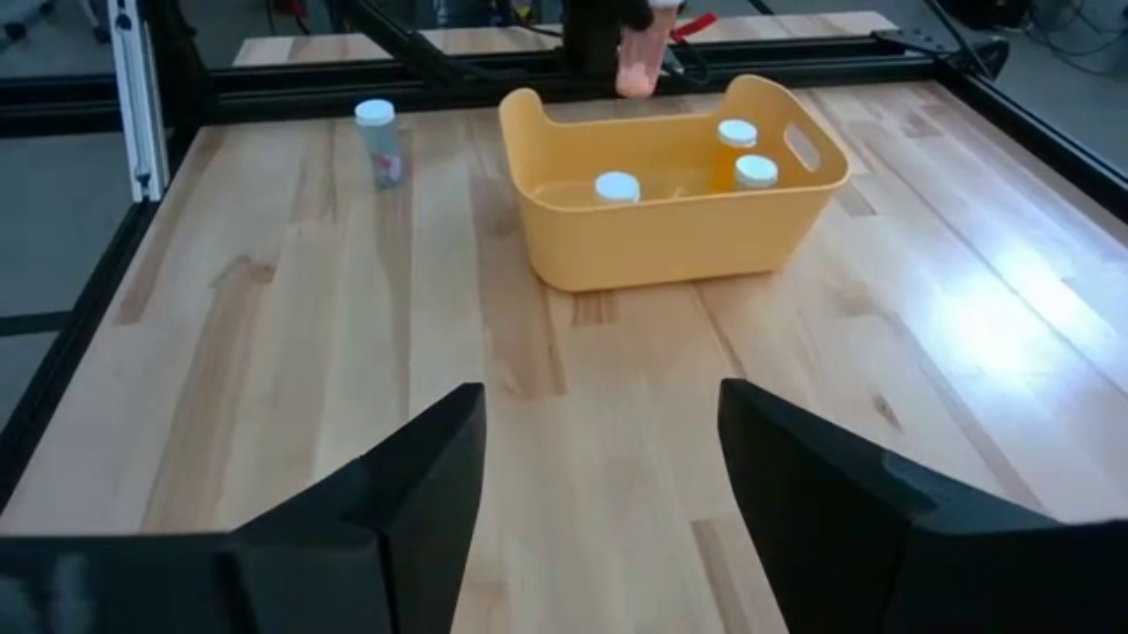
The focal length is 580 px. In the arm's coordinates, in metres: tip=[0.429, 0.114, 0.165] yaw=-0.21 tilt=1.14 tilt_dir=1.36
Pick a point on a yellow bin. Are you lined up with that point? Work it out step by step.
Yellow bin: pixel (695, 235)
Spot straight below the gripper: below the image
Gap right in the image ≈ 0.065 m
Gap up in the image ≈ 0.200 m
Image right, in the arm's axes = (cos(yaw), sin(yaw)) = (cos(-0.21), sin(-0.21)) = (0.978, -0.208)
Image up, in the arm's axes = (-sin(yaw), cos(yaw)) = (0.208, 0.978)
Move = gap right * image right + gap up * image up = 0.065 * (0.978, -0.208) + 0.200 * (0.208, 0.978) = (0.105, 0.182) m
Goal = tip + move = (0.429, 0.114) + (0.105, 0.182) = (0.534, 0.296) m
Distance to move = sqrt(0.105^2 + 0.182^2) = 0.210 m
Lined up (within 0.02 m)? 0.210 >= 0.02, so no
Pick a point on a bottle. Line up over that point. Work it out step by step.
Bottle: pixel (758, 173)
Spot straight below the gripper: below the image
Gap right in the image ≈ 0.110 m
Gap up in the image ≈ 0.247 m
Image right, in the arm's axes = (cos(yaw), sin(yaw)) = (cos(-0.21), sin(-0.21)) = (0.978, -0.208)
Image up, in the arm's axes = (-sin(yaw), cos(yaw)) = (0.208, 0.978)
Move = gap right * image right + gap up * image up = 0.110 * (0.978, -0.208) + 0.247 * (0.208, 0.978) = (0.159, 0.219) m
Goal = tip + move = (0.429, 0.114) + (0.159, 0.219) = (0.588, 0.333) m
Distance to move = sqrt(0.159^2 + 0.219^2) = 0.271 m
Already lined up (within 0.02 m)? 0.271 >= 0.02, so no
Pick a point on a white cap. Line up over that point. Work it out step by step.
White cap: pixel (374, 111)
Spot straight below the gripper: below the image
Gap right in the image ≈ -0.144 m
Gap up in the image ≈ 0.325 m
Image right, in the arm's axes = (cos(yaw), sin(yaw)) = (cos(-0.21), sin(-0.21)) = (0.978, -0.208)
Image up, in the arm's axes = (-sin(yaw), cos(yaw)) = (0.208, 0.978)
Move = gap right * image right + gap up * image up = -0.144 * (0.978, -0.208) + 0.325 * (0.208, 0.978) = (-0.073, 0.348) m
Goal = tip + move = (0.429, 0.114) + (-0.073, 0.348) = (0.356, 0.462) m
Distance to move = sqrt((-0.073)^2 + 0.348^2) = 0.356 m
Already lined up (within 0.02 m)? 0.356 >= 0.02, so no
